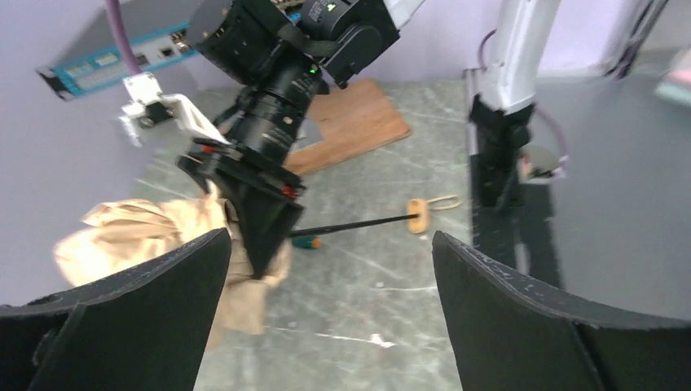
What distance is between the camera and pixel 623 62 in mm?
700

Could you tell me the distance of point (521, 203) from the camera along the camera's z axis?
0.57m

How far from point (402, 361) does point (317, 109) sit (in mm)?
558

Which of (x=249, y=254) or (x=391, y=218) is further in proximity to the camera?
(x=391, y=218)

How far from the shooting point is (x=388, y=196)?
634 millimetres

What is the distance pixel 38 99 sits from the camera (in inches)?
23.15

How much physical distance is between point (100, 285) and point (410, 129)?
68.0 centimetres

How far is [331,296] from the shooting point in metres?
0.54

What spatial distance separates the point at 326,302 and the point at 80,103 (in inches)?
23.40

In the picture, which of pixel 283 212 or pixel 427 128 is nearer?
pixel 283 212

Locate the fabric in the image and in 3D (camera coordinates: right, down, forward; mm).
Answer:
[138,228], at (-144, 22, 245)

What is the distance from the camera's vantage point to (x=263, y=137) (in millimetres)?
304

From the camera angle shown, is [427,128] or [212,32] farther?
[427,128]

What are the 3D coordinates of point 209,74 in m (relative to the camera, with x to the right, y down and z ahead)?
(-0.366, -0.333, 0.946)

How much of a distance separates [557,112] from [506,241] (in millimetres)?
327

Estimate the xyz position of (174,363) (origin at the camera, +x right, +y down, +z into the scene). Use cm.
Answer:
(-5.0, 4.8, 10.2)

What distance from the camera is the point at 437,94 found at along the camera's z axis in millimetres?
785

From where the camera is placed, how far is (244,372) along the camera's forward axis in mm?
490
